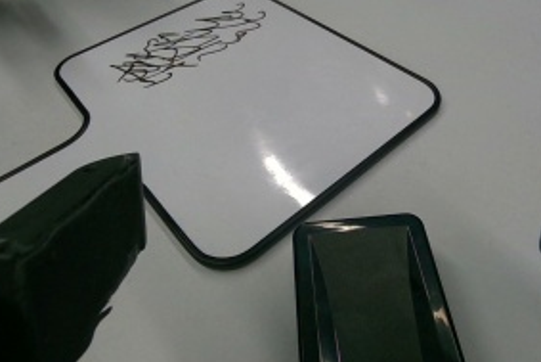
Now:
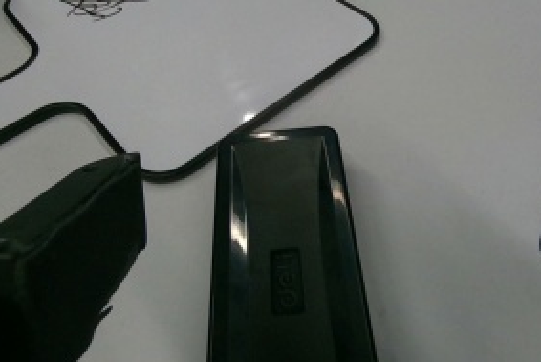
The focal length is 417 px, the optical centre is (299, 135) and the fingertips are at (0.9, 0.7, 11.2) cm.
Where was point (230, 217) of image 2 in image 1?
[315, 323]
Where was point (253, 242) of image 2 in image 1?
[344, 353]
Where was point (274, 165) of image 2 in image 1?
[357, 260]
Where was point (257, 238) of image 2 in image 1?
[347, 348]
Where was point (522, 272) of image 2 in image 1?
out of view
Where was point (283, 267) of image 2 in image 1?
out of view
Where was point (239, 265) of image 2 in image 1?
out of view
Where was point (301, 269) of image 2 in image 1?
out of view
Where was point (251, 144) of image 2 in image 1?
[329, 235]
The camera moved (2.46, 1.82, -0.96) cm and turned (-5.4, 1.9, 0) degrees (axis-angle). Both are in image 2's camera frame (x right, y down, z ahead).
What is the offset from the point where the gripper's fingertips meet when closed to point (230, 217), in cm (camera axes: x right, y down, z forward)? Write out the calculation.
Same point in image 1: (315, 323)
Lens distortion: small
Corrected for the turn = (315, 323) rotated by (5.4, -1.9, 0) degrees = (301, 277)
Shift in x = 301 − 230 = 71 px
Pixels from centre = 301 − 299 = 2 px
Depth = (focal length × move right − pixels from centre × move ahead) ÷ shift = (417 × 2.46 − 2 × (-0.96)) ÷ 71 = (1025.82 − (-1.92)) ÷ 71 = 1027.74 ÷ 71 = 14.5 cm
Right of the camera = (x − centre x) × depth ÷ focal length = (230 − 299) × 14.5 ÷ 417 = -2.4 cm
Down from the camera = (y − centre y) × depth ÷ focal length = (217 − 135) × 14.5 ÷ 417 = 2.9 cm
From the fingertips = (right, down, depth) − fingertips = (-2.4, 2.9, 14.5) − (0.9, 0.7, 11.2) = (-3.3, 2.2, 3.3) cm
Is that point where the fingertips would close? no
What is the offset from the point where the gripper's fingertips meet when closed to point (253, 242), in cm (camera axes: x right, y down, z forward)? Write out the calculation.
Same point in image 1: (344, 353)
Lens distortion: small
Corrected for the turn = (344, 353) rotated by (5.4, -1.9, 0) degrees = (328, 305)
Shift in x = 328 − 253 = 75 px
Pixels from centre = 328 − 299 = 29 px
Depth = (focal length × move right − pixels from centre × move ahead) ÷ shift = (417 × 2.46 − 29 × (-0.96)) ÷ 75 = (1025.82 − (-27.84)) ÷ 75 = 1053.66 ÷ 75 = 14.0 cm
Right of the camera = (x − centre x) × depth ÷ focal length = (253 − 299) × 14.0 ÷ 417 = -1.5 cm
Down from the camera = (y − centre y) × depth ÷ focal length = (242 − 135) × 14.0 ÷ 417 = 3.6 cm
From the fingertips = (right, down, depth) − fingertips = (-1.5, 3.6, 14.0) − (0.9, 0.7, 11.2) = (-2.4, 2.9, 2.8) cm
Is that point where the fingertips would close? no
